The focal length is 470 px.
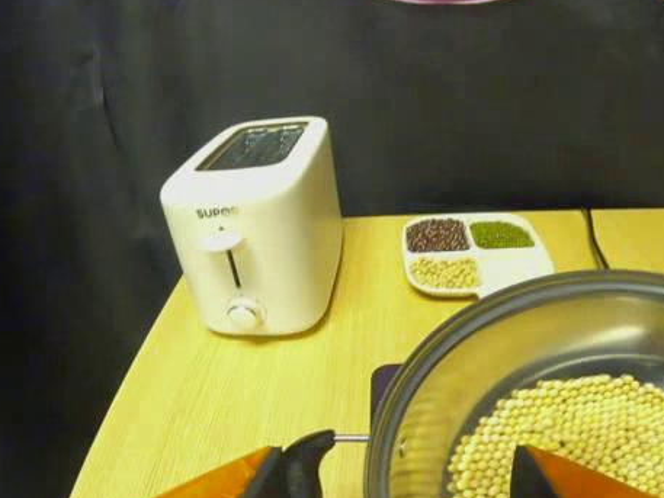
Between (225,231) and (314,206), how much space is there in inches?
3.41

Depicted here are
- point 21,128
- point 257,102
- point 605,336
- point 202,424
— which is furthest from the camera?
point 257,102

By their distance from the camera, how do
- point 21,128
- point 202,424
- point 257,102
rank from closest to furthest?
1. point 202,424
2. point 21,128
3. point 257,102

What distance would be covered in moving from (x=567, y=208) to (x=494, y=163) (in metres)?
0.130

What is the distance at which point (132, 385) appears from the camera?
1.148ft

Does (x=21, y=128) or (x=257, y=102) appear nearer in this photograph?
(x=21, y=128)

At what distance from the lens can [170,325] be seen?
1.379 ft

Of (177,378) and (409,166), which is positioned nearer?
(177,378)

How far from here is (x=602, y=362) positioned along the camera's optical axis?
0.808 ft

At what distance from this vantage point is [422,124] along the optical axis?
521 mm

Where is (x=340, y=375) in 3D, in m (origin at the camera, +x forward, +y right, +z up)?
(0.355, 0.005, -0.113)

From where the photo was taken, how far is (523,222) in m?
0.518

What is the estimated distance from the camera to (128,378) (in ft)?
1.172

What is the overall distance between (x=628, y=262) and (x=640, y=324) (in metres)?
0.256

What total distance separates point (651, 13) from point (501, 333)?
0.468 metres

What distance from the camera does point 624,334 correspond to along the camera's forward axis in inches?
9.52

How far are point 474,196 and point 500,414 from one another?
390 millimetres

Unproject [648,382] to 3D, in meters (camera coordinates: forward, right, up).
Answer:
(0.230, 0.195, -0.096)

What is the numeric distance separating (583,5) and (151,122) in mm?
537

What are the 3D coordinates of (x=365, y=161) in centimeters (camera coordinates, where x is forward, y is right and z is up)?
(55.9, 3.9, 12.1)

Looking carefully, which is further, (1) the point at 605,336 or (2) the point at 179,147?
(2) the point at 179,147

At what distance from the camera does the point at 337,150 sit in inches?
21.84

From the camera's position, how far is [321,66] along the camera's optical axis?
0.495 m
